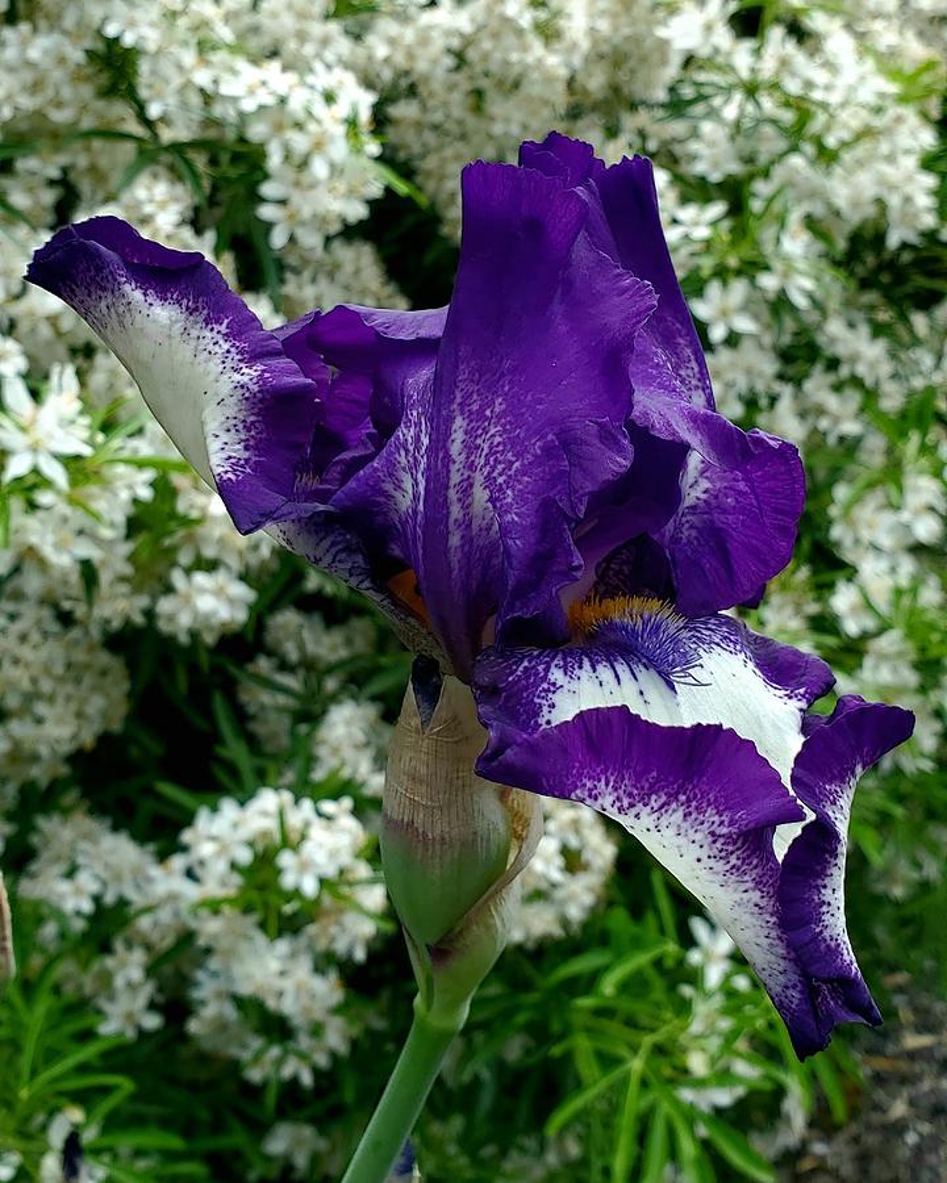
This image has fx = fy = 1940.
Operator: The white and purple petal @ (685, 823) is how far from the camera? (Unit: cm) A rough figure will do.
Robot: 27 cm
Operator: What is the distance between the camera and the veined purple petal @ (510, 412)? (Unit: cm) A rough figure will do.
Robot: 29 cm
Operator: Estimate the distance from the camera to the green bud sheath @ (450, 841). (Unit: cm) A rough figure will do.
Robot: 30 cm
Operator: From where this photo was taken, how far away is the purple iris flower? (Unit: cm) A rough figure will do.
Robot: 29 cm
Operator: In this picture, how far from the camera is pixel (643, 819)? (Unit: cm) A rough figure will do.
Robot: 27 cm
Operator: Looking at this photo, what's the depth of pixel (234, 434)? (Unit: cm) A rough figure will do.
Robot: 30 cm
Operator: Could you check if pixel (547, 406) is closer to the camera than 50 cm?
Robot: yes
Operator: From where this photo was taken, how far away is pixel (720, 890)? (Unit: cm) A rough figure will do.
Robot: 27 cm
